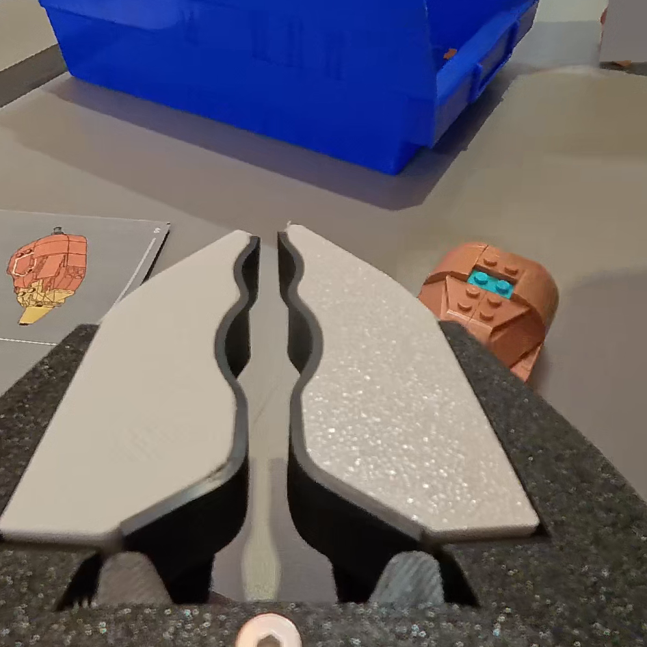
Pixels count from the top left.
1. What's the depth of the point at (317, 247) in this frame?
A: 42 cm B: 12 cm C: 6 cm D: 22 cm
B
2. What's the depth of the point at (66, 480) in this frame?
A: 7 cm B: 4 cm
A
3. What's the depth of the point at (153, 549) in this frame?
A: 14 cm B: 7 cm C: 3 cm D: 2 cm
B
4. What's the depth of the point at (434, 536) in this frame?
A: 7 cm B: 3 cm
A
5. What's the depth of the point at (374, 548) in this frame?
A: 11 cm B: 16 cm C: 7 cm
C
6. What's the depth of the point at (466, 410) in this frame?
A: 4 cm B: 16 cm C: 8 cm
C
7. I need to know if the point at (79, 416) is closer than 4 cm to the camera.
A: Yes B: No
B
